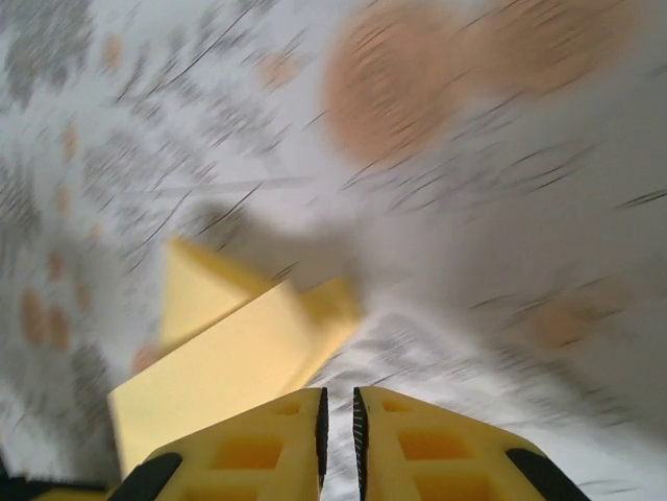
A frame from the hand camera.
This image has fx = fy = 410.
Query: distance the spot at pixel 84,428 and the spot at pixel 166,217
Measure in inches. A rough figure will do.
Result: 6in
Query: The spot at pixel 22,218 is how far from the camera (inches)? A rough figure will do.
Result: 11in
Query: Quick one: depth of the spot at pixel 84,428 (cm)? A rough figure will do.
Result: 25cm
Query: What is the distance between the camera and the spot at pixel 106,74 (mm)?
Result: 200mm
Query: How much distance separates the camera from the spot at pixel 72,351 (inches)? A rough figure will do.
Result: 10in
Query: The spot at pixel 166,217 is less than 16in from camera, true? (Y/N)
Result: Y
